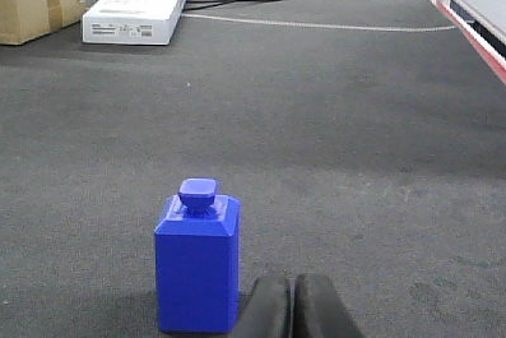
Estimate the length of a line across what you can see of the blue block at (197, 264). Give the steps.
Real span ≈ 9.4 cm
Opposite edges: (197, 179), (197, 332)
Span in the image = 332 - 179 = 153 px
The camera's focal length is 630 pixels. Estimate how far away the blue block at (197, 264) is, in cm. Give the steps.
Depth = focal length × real span / span in the image = 630 × 9.4 / 153 = 38.7 cm
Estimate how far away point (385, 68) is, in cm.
101.3
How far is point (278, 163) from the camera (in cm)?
63.8
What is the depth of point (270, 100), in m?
0.83
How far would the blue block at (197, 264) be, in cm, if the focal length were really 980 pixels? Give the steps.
Depth = focal length × real span / span in the image = 980 × 9.4 / 153 = 60.2 cm
